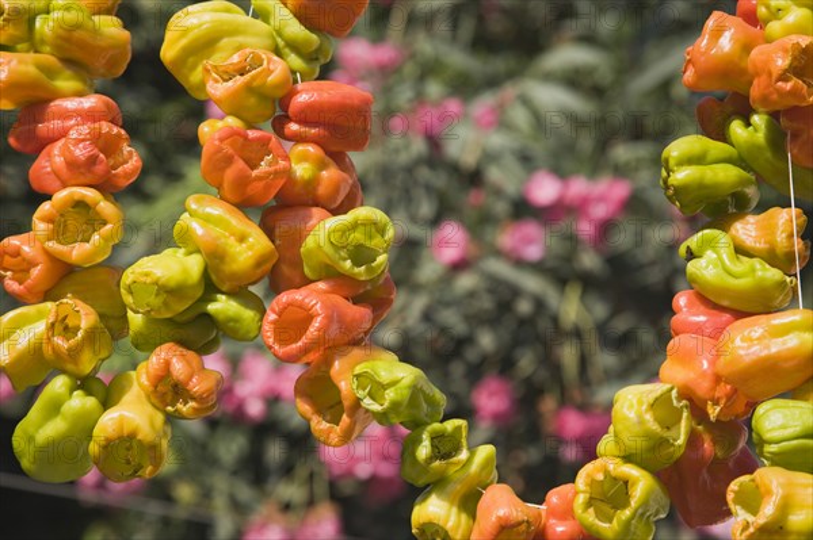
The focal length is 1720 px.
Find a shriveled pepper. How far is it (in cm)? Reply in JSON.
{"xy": [58, 121], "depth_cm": 125.2}
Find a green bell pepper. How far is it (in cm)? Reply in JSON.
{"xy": [60, 429], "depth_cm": 119.9}
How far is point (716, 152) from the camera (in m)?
1.222
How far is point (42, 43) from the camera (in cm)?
126.0
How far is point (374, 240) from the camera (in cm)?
118.2
